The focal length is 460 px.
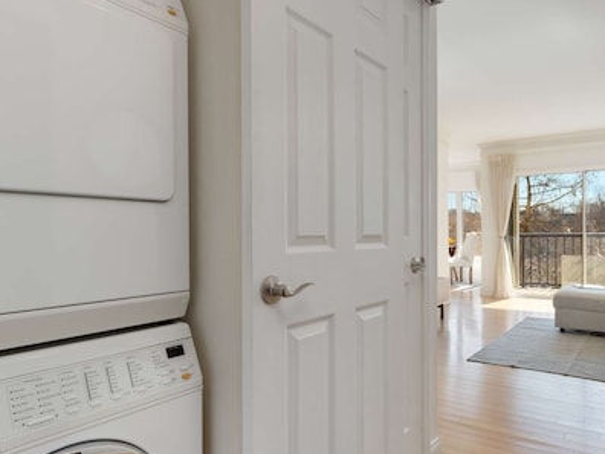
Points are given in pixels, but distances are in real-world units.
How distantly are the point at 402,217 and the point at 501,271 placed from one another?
6186 mm

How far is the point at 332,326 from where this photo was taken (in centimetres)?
131

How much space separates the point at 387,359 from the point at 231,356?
25.4 inches

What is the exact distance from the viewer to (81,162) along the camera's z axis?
994 millimetres

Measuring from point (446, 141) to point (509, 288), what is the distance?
2.56 metres

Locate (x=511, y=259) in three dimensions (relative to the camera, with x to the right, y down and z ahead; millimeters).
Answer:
(3455, 531, 7212)

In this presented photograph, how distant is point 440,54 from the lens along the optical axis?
3.77 metres

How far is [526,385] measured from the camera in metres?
3.00

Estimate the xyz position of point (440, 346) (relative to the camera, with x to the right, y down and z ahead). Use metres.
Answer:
(1.30, 1.12, 4.16)

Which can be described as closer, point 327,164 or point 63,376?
point 63,376

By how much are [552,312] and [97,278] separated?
19.8 ft

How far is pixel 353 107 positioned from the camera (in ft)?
4.59

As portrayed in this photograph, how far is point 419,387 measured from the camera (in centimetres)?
192

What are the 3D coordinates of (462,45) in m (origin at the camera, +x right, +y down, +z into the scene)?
(1.28, -1.45, 3.57)

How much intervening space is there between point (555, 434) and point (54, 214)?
249cm

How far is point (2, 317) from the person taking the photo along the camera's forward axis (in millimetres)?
902

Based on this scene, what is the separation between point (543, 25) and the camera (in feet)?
10.3

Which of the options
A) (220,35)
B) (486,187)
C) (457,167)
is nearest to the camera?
(220,35)

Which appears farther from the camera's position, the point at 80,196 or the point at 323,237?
the point at 323,237

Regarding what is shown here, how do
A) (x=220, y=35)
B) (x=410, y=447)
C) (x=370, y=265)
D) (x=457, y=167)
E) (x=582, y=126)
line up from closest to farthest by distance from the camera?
(x=220, y=35), (x=370, y=265), (x=410, y=447), (x=582, y=126), (x=457, y=167)

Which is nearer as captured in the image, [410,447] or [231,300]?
[231,300]

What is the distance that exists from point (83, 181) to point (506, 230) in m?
7.17

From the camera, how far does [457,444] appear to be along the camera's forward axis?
2.23 m
